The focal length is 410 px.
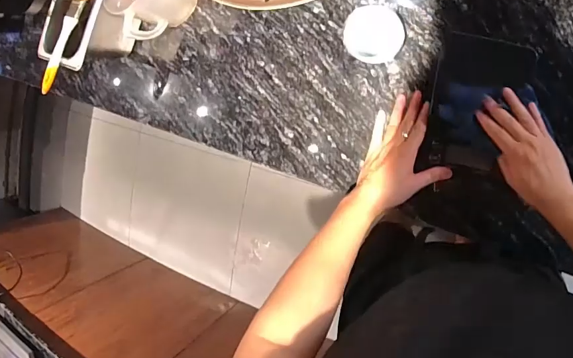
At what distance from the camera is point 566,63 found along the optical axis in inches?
17.67

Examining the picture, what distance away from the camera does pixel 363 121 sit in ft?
1.862

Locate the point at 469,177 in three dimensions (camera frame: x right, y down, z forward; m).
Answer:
(0.283, -0.005, 0.586)

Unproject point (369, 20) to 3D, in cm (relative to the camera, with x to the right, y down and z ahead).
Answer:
(9.4, -20.4, 48.4)

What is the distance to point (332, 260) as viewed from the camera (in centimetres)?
42.3

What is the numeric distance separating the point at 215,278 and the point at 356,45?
144.8 cm

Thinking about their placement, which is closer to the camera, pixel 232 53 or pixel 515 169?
pixel 515 169

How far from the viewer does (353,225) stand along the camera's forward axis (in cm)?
46.2

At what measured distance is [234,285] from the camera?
173.5cm

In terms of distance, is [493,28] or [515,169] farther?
[493,28]

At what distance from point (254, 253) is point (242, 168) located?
0.349 metres

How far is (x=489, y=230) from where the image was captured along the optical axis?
1.703 ft

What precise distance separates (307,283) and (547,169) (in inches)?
11.95

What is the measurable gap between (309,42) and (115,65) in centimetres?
40.9

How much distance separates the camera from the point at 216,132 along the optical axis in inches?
26.06

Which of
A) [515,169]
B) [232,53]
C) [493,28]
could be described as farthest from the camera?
[232,53]

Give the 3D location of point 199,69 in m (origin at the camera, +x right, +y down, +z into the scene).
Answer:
(-0.154, -0.183, 0.661)

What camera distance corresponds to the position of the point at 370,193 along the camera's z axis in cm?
48.9

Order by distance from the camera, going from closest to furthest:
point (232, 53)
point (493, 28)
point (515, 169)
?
point (515, 169), point (493, 28), point (232, 53)

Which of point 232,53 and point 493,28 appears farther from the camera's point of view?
point 232,53

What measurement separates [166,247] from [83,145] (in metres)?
0.757

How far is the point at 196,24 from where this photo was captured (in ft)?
2.149

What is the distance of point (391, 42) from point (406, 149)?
14.5 centimetres
